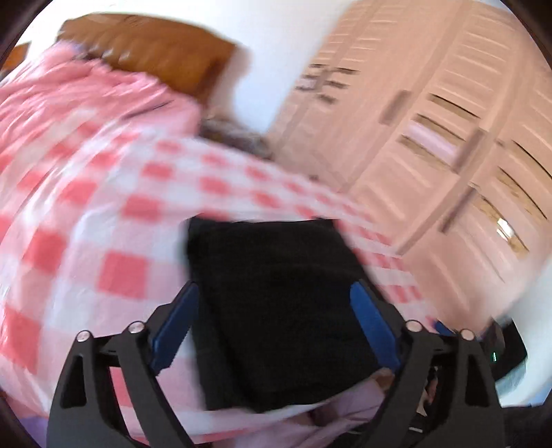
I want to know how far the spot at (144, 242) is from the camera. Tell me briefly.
Depth: 22.6cm.
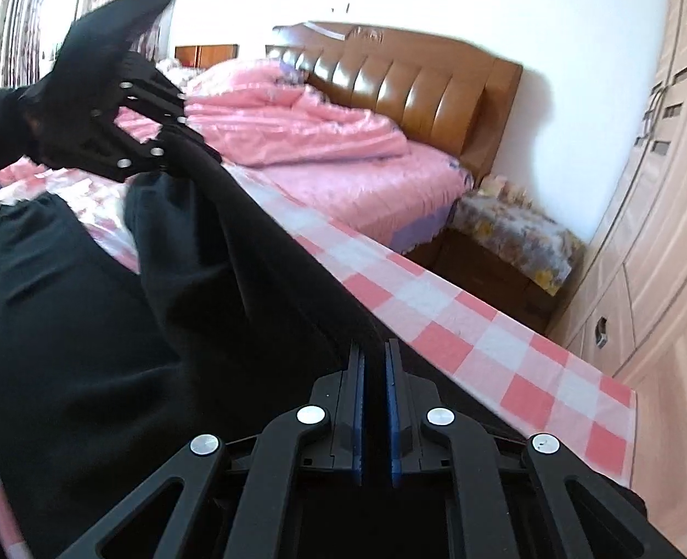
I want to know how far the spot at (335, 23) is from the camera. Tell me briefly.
Depth: 163.1cm.
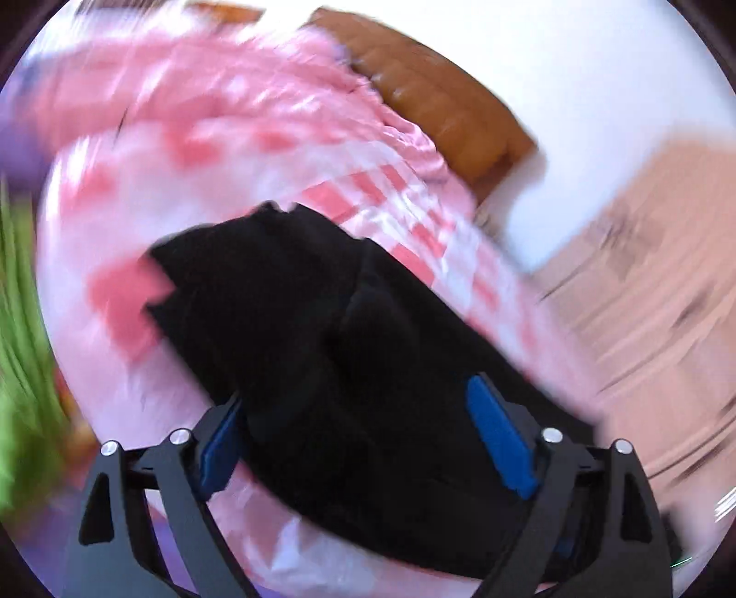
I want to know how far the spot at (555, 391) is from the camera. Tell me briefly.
Depth: 38.0cm.
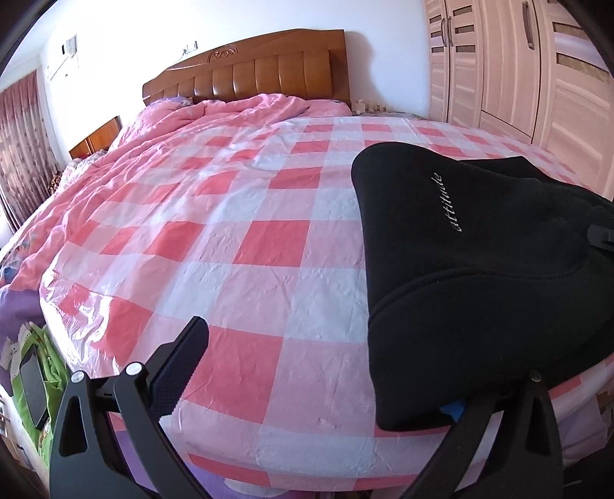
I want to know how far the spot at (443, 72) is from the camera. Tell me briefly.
Depth: 96.0cm.
